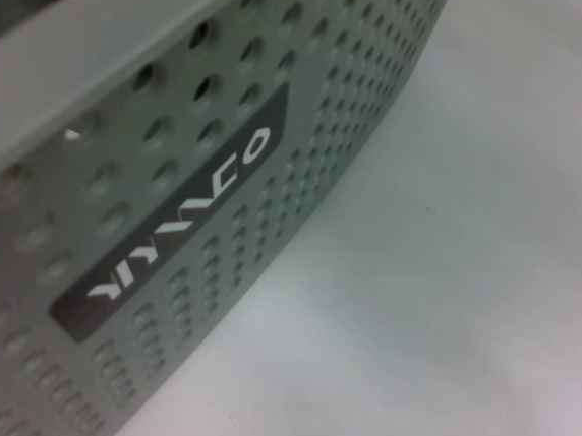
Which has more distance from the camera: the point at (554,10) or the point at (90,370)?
point at (554,10)
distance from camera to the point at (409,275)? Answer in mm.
229
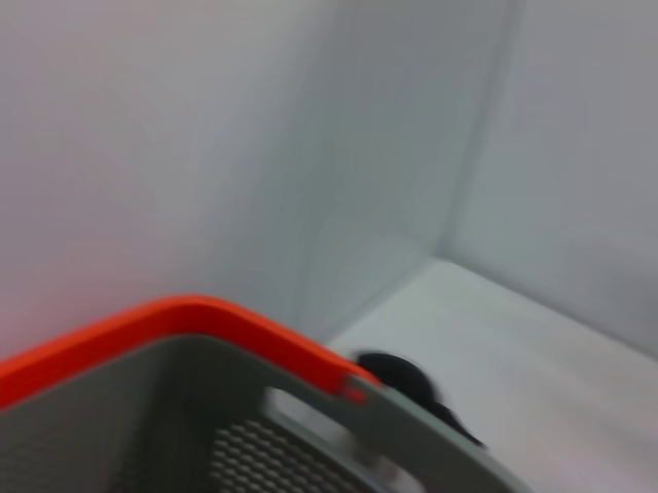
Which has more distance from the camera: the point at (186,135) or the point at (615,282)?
point at (615,282)
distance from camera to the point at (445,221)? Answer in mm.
868
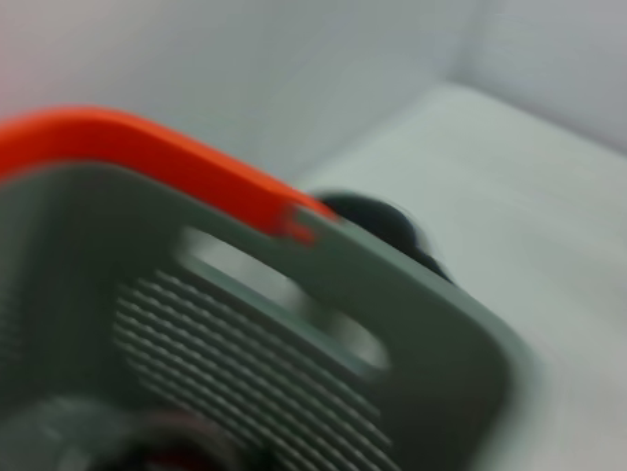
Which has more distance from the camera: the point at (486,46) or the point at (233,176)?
point at (486,46)
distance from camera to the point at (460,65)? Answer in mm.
891
